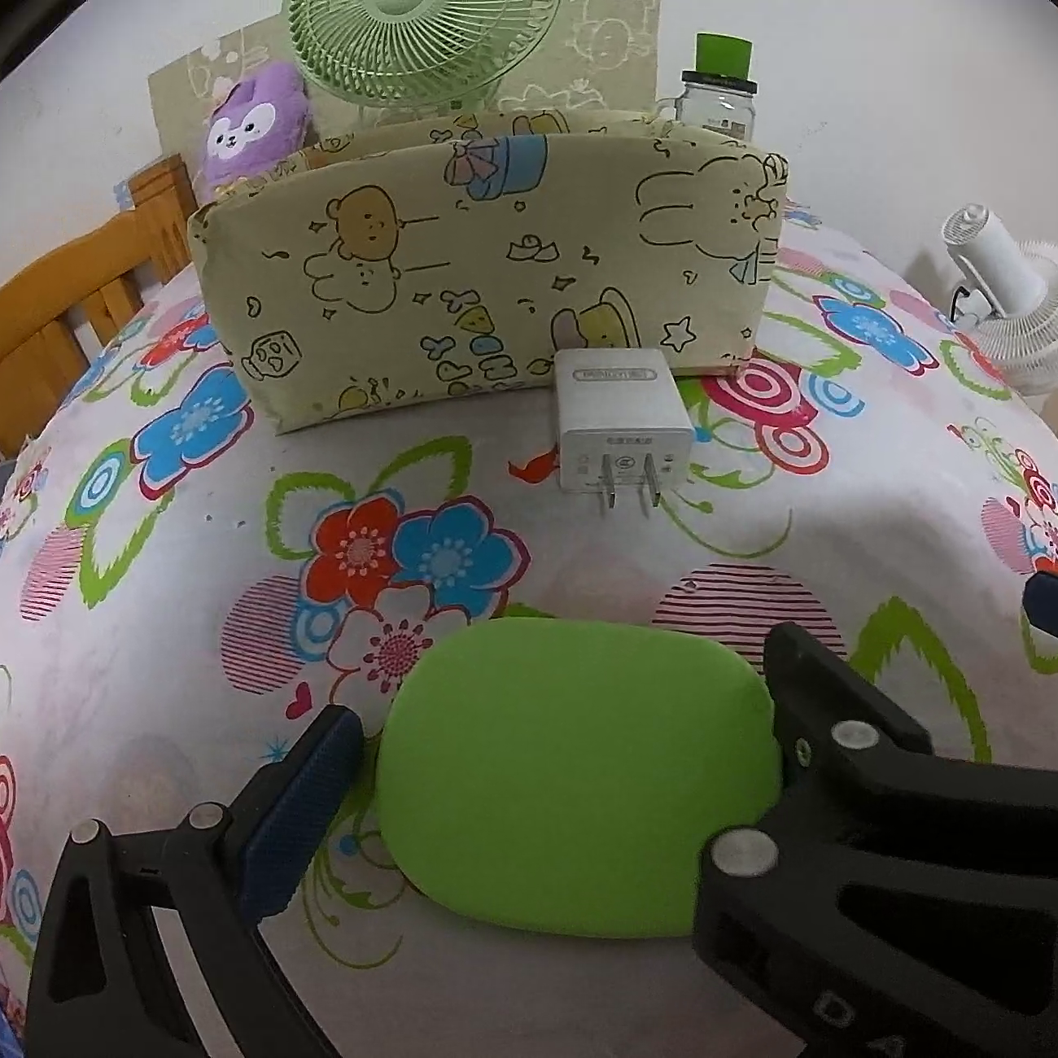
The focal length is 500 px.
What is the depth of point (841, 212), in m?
0.487
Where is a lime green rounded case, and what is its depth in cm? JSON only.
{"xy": [579, 781], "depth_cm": 9.6}
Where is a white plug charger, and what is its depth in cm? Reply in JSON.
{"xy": [622, 424], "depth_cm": 13.5}
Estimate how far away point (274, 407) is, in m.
0.158
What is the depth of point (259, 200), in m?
0.091
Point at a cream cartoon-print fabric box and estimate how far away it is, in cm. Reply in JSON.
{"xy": [479, 269], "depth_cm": 13.0}
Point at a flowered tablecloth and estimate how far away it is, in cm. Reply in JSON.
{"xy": [154, 651], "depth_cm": 12.0}
